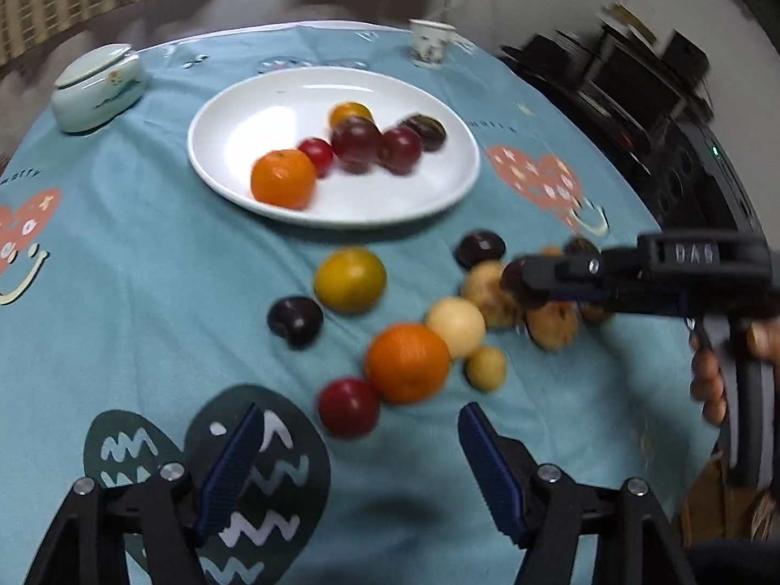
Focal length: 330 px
Query: The yellow-green fruit seen at <351, 279> width? In cm, please. Digits only.
Result: 3.8
Query: Of the two, the yellow-green fruit seen at <351, 279> and the white plate, which is closest to the camera?
Result: yellow-green fruit
Query: Would you mind estimating how wide the red fruit seen at <348, 407> is? In cm, please. Digits only.
Result: 3.1
Query: Range to the red fruit seen at <348, 407>? In cm, please. Digits only.
Result: 15.6
